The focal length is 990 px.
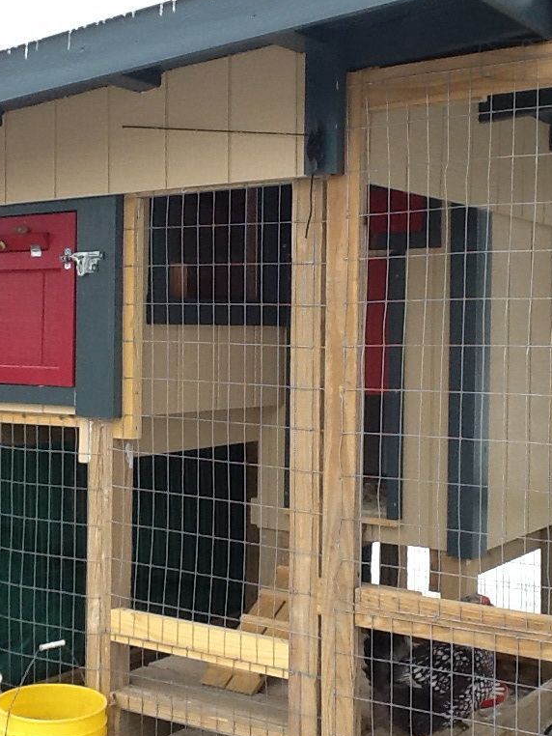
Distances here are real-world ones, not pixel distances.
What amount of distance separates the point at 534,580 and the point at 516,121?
7.39 ft

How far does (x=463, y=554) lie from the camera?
3.91 m

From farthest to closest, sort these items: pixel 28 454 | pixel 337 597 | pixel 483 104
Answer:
1. pixel 28 454
2. pixel 483 104
3. pixel 337 597

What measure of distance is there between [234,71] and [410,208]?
1030 millimetres

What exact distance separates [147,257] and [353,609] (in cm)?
163

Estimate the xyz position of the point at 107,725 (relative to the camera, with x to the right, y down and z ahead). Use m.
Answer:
(-0.66, 1.40, 3.86)

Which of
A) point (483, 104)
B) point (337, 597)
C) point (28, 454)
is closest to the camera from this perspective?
point (337, 597)

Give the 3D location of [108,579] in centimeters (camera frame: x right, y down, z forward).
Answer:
(-66, 83, 388)

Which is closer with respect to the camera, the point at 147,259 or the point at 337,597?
the point at 337,597

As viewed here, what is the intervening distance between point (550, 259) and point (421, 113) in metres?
1.32

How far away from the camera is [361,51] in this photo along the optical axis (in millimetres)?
3139

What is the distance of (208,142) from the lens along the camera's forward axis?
3513 mm

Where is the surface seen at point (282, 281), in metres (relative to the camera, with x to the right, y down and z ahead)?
(0.03, -0.43, 4.86)

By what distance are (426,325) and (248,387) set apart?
39.7 inches

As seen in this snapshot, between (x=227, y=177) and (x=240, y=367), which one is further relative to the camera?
(x=240, y=367)

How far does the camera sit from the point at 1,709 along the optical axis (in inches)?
146

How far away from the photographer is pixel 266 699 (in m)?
3.79

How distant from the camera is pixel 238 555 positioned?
18.0 ft

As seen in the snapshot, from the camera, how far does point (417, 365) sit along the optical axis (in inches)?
161

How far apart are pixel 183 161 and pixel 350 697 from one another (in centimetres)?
194

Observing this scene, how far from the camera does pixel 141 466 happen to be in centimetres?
502

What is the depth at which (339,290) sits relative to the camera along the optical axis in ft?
10.6
